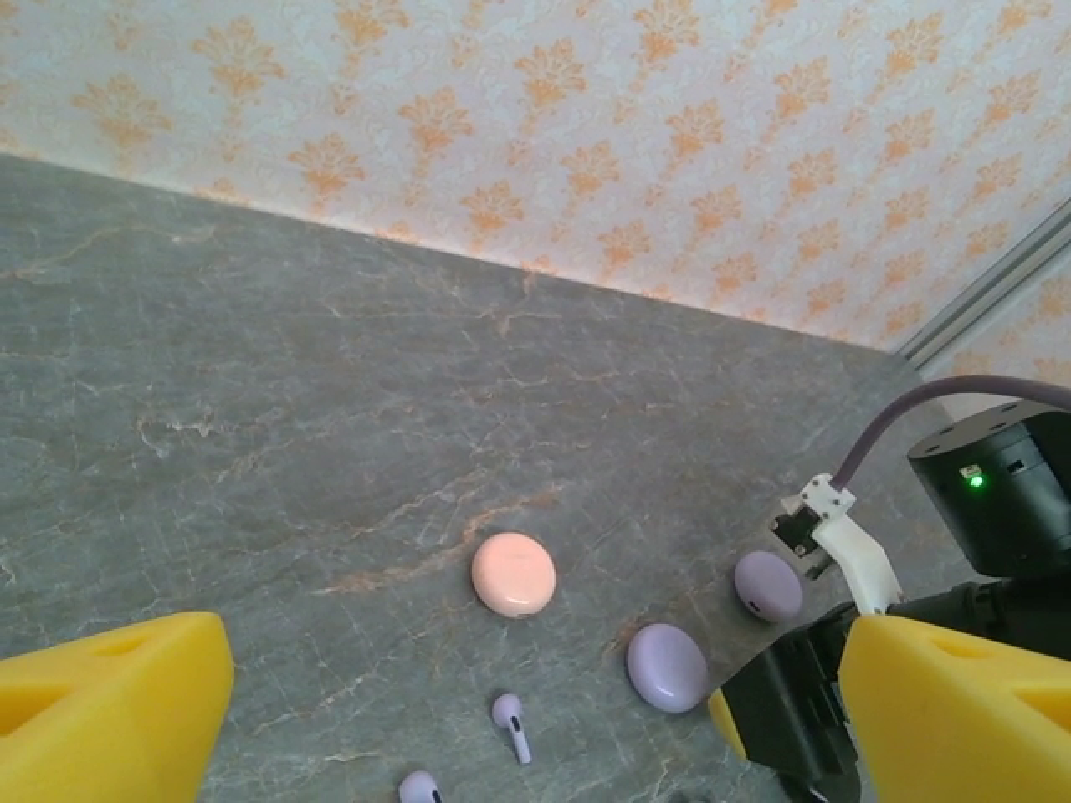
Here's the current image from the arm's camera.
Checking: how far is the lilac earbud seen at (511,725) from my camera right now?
32 cm
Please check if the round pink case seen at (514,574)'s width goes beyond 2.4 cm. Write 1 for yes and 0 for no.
1
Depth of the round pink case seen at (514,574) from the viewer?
37 cm
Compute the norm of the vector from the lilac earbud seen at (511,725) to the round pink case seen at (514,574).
8 cm
